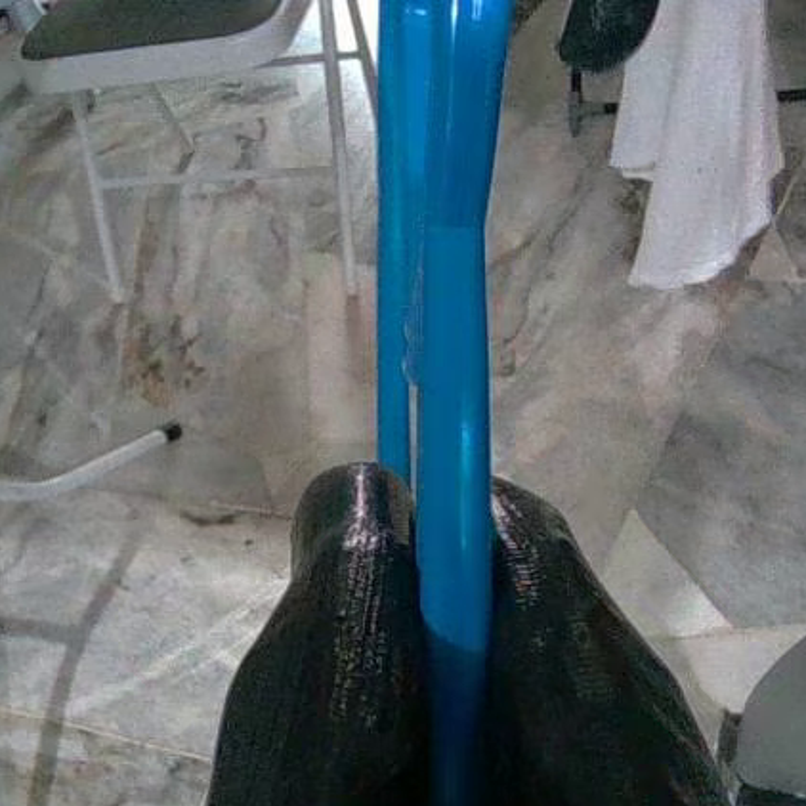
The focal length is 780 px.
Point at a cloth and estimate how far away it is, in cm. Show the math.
Position in the image: (696, 132)
Edges: (612, 150), (777, 132)
Size in pixels = sqrt((777 - 612)^2 + (150 - 132)^2) = 166 px
Actual size: about 18.7 cm
Depth = focal length * actual size / size in pixels = 780 * 18.7 / 166 = 87.9 cm
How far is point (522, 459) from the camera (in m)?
0.970
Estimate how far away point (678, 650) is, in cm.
81.0
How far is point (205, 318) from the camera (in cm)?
119.2
